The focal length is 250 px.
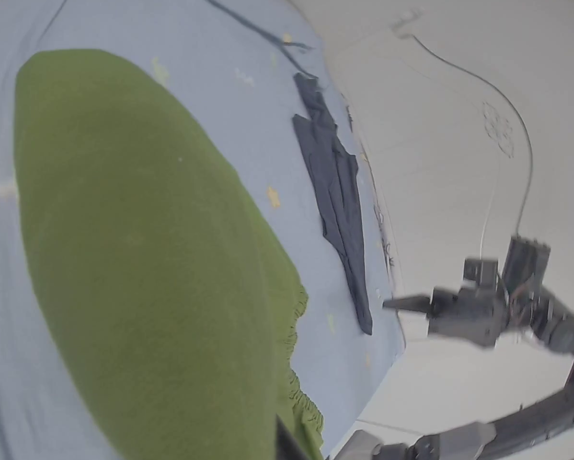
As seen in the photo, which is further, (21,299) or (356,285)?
(356,285)

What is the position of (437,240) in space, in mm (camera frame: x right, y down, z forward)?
(547, 21, 860)

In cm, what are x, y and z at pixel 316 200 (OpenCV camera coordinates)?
(6.0, -6.0, 51.5)

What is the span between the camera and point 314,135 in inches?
23.65

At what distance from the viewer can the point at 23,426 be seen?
0.064m

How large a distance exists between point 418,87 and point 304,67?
540 mm

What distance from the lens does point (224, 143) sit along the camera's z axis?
0.318 meters

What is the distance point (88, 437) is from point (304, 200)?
449mm

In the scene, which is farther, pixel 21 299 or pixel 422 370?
pixel 422 370

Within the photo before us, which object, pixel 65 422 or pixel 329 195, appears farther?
pixel 329 195

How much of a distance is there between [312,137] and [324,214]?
0.199 meters

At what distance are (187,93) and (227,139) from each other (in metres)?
0.080

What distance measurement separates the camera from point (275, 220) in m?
0.366

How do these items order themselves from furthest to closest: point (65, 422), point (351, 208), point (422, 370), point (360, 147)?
point (360, 147) > point (422, 370) > point (351, 208) > point (65, 422)

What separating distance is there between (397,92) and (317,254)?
37.34 inches

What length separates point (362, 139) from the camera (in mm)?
1077

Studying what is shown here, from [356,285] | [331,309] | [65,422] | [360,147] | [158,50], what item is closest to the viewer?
[65,422]

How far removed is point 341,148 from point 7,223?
0.769m

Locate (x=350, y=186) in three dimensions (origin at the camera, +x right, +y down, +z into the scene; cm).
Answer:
(18.7, -12.8, 73.4)

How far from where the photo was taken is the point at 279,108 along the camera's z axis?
50.4 cm

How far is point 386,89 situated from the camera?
3.390ft

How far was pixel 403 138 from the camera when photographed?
97.5 centimetres

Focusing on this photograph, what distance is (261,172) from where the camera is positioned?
14.66 inches
